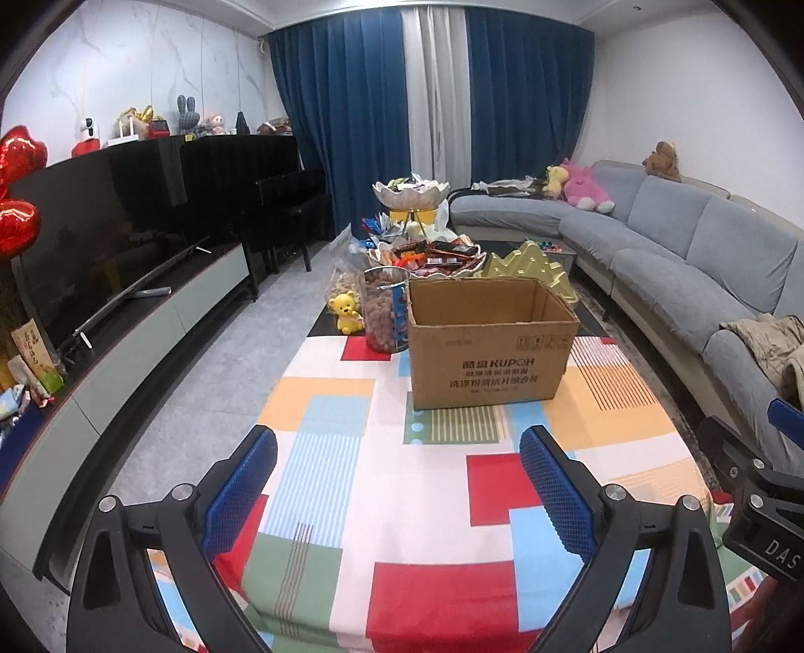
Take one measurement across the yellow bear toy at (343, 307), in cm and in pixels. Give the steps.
Real span ≈ 8.6 cm
Edge pixels: (339, 294), (353, 332)
Span in the image = √((353 - 339)² + (332 - 294)²) = 40 px
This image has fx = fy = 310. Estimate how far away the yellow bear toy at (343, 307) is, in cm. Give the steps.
Depth = focal length · real span / span in the image = 310 · 8.6 / 40 = 66.7 cm
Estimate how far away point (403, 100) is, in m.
2.06
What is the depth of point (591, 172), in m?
2.13
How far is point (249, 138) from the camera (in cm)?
166.1
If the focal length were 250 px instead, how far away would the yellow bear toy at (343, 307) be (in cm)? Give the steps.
Depth = focal length · real span / span in the image = 250 · 8.6 / 40 = 53.8 cm
